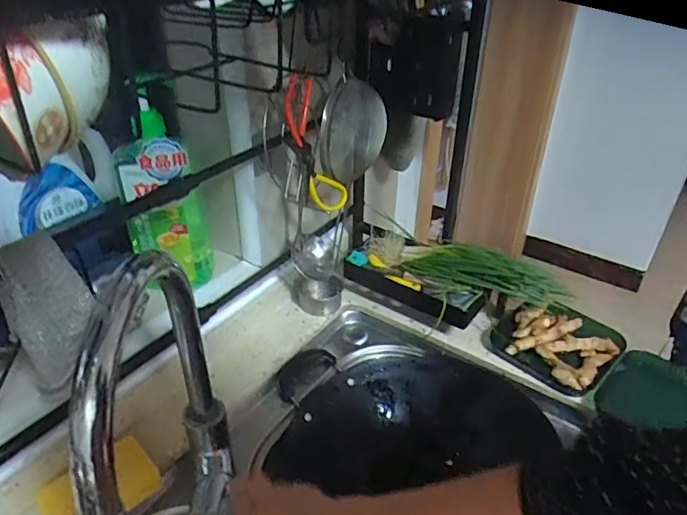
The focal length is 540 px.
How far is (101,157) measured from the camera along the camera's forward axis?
2.391 ft

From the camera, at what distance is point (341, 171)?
2.612 ft

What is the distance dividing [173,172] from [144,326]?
18.4cm

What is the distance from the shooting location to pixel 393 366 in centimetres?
78.5

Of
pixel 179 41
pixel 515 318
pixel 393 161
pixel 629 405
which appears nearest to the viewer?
pixel 179 41

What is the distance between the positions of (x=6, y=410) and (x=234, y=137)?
38.0 cm

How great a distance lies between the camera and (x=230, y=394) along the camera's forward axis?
68.8 cm

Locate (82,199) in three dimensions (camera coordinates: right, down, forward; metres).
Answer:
(-0.345, -0.076, 0.707)

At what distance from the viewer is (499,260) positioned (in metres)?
0.73

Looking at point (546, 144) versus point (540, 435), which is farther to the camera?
point (546, 144)

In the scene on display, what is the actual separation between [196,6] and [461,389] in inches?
22.80

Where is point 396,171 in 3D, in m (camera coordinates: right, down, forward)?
(0.089, -0.147, 0.907)

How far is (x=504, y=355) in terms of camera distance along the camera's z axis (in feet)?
2.39

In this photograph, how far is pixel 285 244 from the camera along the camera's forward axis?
80.7 centimetres

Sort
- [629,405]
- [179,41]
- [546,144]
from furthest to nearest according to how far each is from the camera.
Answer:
[546,144]
[629,405]
[179,41]

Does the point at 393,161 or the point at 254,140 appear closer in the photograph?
the point at 254,140

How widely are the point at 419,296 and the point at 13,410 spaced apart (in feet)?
1.66

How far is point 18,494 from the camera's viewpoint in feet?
1.76

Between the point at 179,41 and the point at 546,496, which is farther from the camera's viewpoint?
the point at 179,41

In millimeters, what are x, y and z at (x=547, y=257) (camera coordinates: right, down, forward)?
(913, -2, 2392)

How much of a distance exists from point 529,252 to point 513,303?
165.9 cm

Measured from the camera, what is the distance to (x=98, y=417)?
32.3cm

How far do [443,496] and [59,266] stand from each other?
360 mm
